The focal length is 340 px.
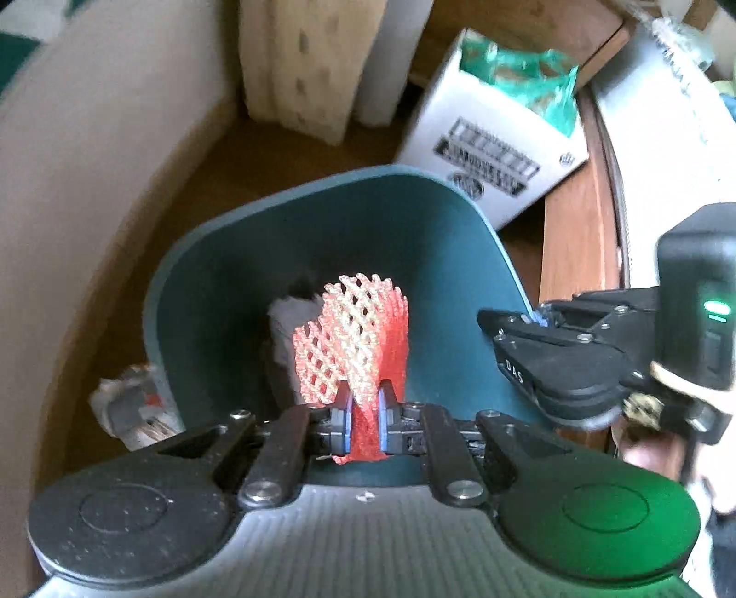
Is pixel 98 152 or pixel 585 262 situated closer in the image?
pixel 98 152

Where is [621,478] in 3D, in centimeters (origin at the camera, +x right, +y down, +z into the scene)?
(5.4, 3.7, 4.9)

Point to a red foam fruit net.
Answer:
(354, 341)

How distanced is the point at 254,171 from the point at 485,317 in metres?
0.440

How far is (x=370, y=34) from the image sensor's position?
0.314m

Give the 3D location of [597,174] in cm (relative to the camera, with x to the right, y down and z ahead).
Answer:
(30.5, -16.9, 34.8)

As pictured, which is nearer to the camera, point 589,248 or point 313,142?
point 589,248

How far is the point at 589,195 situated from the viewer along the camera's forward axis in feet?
1.156

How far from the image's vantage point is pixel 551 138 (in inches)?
13.70

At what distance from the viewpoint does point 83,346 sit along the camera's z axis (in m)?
0.336

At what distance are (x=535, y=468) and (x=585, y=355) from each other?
90 mm

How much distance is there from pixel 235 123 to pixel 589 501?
647 mm

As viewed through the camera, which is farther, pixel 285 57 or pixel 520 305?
pixel 285 57

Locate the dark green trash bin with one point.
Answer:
(221, 258)

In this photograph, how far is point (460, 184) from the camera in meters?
0.488

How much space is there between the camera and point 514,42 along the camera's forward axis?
35.9 cm

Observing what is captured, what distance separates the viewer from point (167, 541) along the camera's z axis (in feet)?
0.125

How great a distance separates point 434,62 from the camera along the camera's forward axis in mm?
444

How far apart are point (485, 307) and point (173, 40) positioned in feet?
1.396
